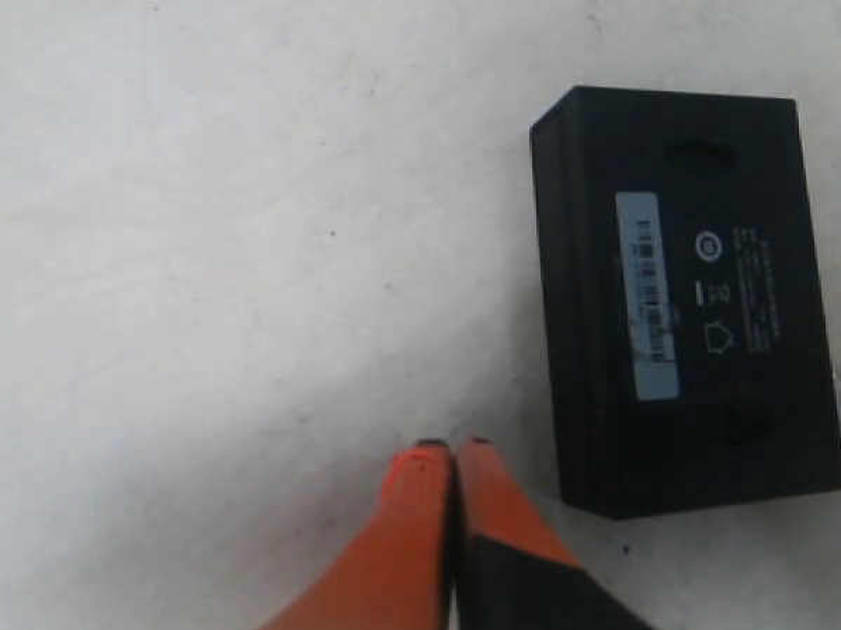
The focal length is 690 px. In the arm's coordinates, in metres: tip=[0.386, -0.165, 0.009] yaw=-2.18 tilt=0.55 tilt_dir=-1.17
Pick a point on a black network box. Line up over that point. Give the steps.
Black network box: at (694, 400)
Spot straight below the gripper: (422, 473)
Error right in the image ≈ 0.046 m
Error up in the image ≈ 0.015 m
Image right, in the arm's axes = (cos(yaw), sin(yaw)) = (cos(-2.18), sin(-2.18)) = (-0.572, -0.820)
Image up, in the arm's axes = (-sin(yaw), cos(yaw)) = (0.820, -0.572)
Move = error right × image right + error up × image up = 0.046 × (-0.572, -0.820) + 0.015 × (0.820, -0.572) = (-0.014, -0.046) m
New position = tip + move = (0.386, -0.165) + (-0.014, -0.046) = (0.372, -0.211) m
Distance to move = √((-0.014)² + (-0.046)²) = 0.048 m
Lined up to begin with (within 0.02 m)? 0.048 ≥ 0.02, so no
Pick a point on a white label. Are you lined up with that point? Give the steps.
White label: at (656, 378)
Spot straight below the gripper: (422, 473)
Error right in the image ≈ 0.038 m
Error up in the image ≈ 0.019 m
Image right, in the arm's axes = (cos(yaw), sin(yaw)) = (cos(-2.18), sin(-2.18)) = (-0.572, -0.820)
Image up, in the arm's axes = (-sin(yaw), cos(yaw)) = (0.820, -0.572)
Move = error right × image right + error up × image up = 0.038 × (-0.572, -0.820) + 0.019 × (0.820, -0.572) = (-0.006, -0.042) m
New position = tip + move = (0.386, -0.165) + (-0.006, -0.042) = (0.380, -0.207) m
Distance to move = √((-0.006)² + (-0.042)²) = 0.042 m
Lined up (within 0.02 m)? 0.042 ≥ 0.02, so no
